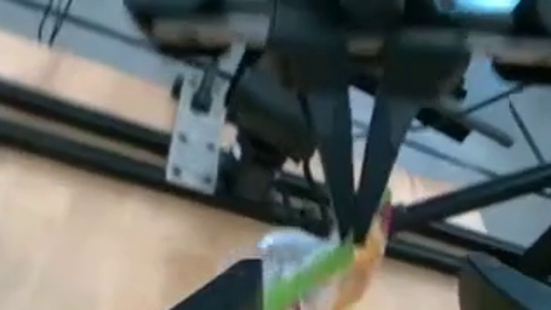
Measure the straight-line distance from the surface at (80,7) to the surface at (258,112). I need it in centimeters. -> approx. 214.1 centimeters
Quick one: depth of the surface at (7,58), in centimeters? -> approx. 61.5 centimeters
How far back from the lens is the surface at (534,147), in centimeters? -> approx. 313.4 centimeters
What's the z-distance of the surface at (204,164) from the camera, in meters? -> approx. 0.582 meters
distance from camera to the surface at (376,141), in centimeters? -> approx. 20.8 centimeters
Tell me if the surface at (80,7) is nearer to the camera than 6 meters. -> yep
